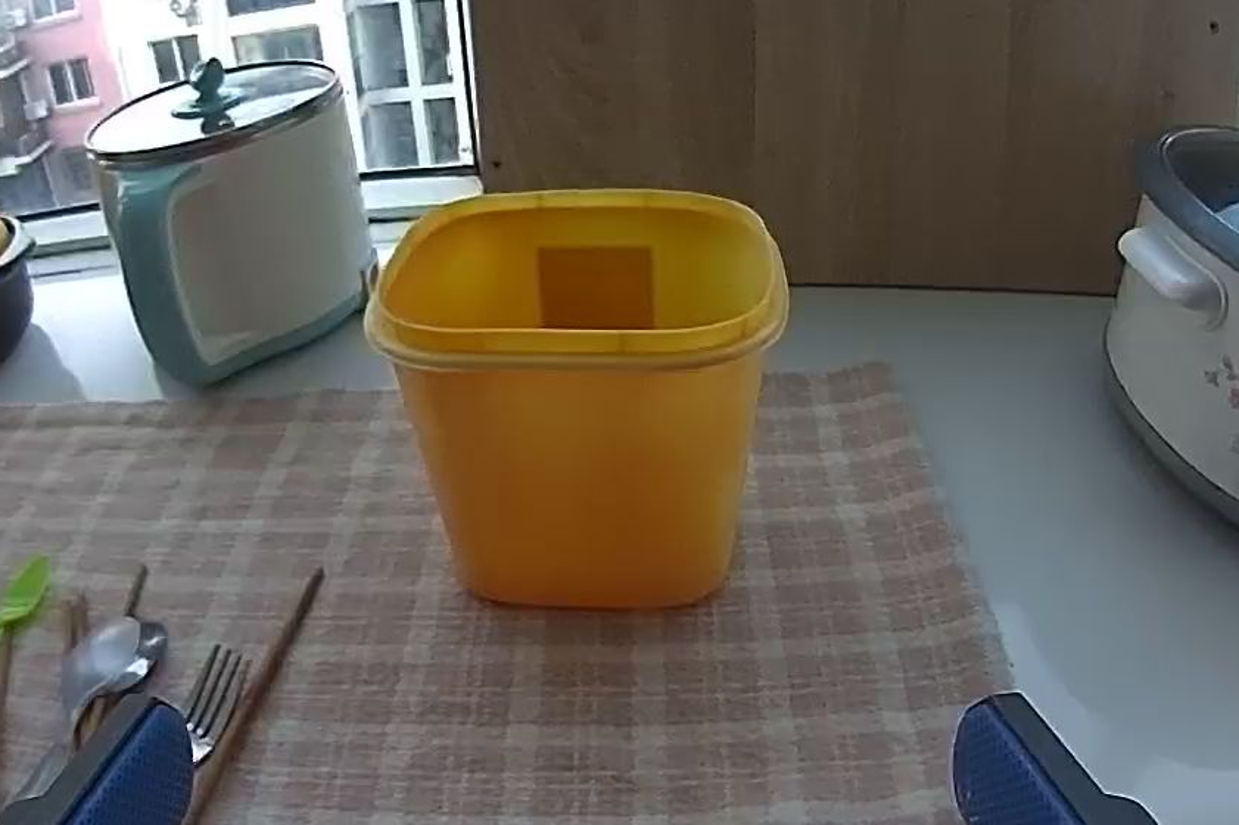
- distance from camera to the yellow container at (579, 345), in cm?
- It's roughly 27.7 centimeters from the lens.
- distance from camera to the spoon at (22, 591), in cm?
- It's roughly 38.2 centimeters from the lens.
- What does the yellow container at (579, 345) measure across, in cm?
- It's about 11.9 centimeters across.
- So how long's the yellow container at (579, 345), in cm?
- I'd say 16.9 centimeters.
